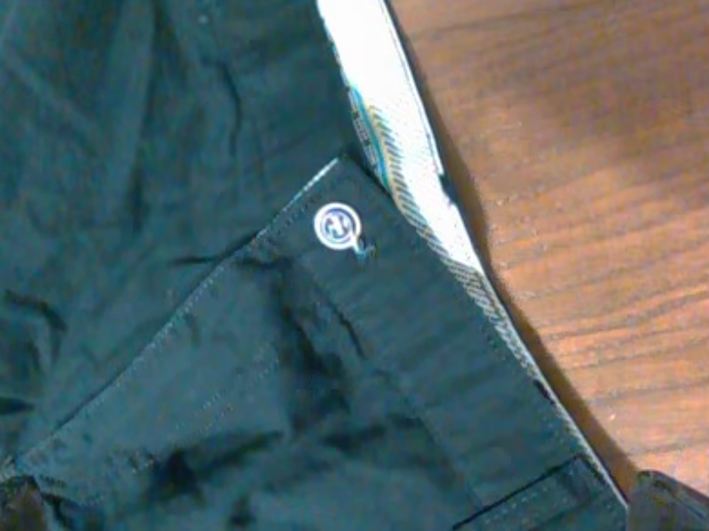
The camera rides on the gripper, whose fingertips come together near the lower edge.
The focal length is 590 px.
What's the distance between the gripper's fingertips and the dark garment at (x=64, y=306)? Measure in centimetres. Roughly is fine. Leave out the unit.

21

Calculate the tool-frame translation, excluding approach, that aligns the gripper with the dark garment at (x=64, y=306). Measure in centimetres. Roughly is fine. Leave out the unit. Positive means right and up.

-12, -4

